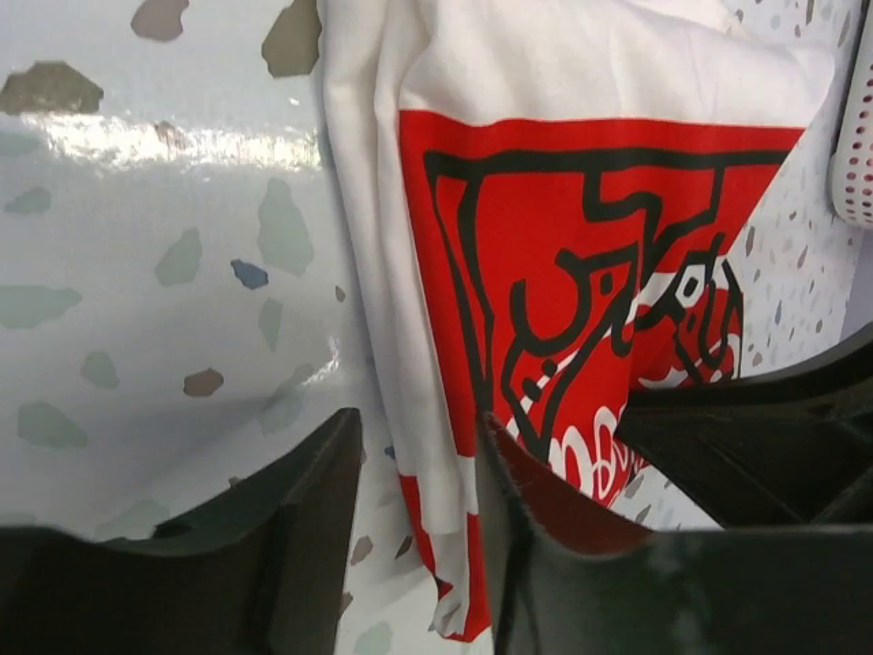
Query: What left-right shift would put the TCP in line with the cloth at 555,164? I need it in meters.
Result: 0.045 meters right.
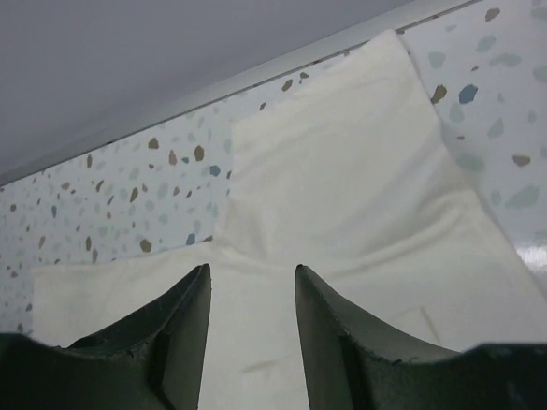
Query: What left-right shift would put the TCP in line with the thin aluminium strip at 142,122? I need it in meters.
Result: 0.146 meters left.
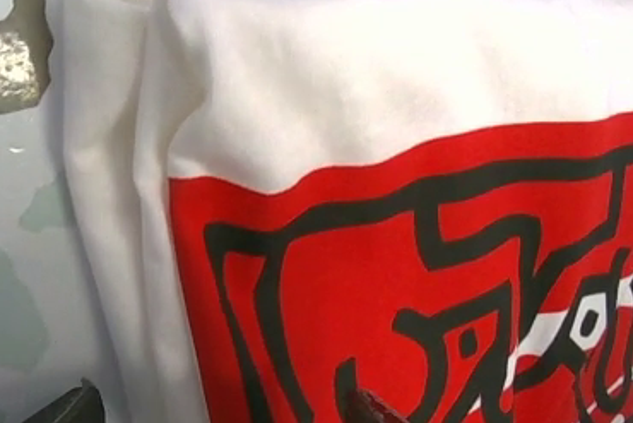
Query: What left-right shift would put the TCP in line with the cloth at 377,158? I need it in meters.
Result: 0.036 meters right.
